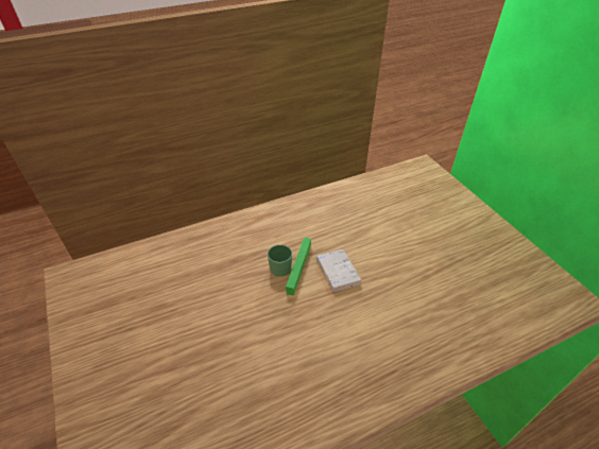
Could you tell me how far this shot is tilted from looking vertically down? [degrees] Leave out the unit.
47

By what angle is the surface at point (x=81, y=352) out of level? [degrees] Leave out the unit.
0

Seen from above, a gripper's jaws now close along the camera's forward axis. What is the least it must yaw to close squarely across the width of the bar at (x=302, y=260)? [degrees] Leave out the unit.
75

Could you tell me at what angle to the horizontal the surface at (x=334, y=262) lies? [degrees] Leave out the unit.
0

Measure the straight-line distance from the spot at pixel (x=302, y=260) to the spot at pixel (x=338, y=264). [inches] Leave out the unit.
3

